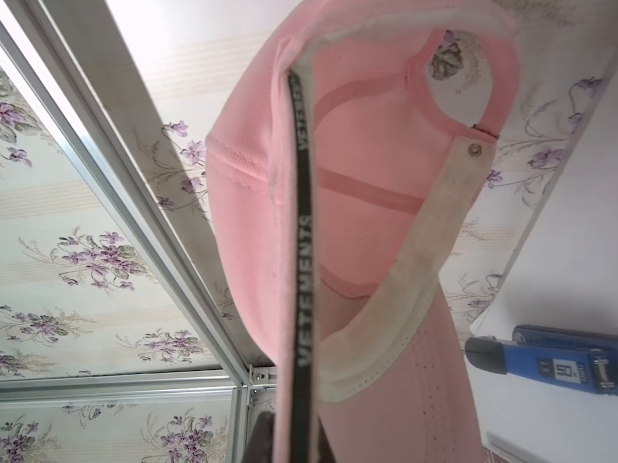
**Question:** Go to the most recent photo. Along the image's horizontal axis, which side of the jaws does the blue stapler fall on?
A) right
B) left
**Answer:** A) right

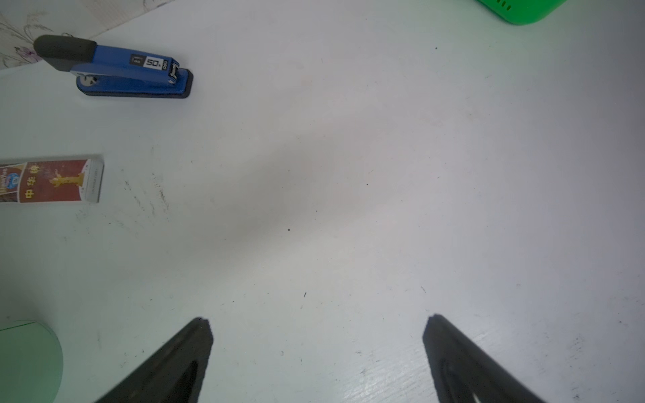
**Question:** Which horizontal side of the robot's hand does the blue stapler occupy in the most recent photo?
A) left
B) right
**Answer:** A) left

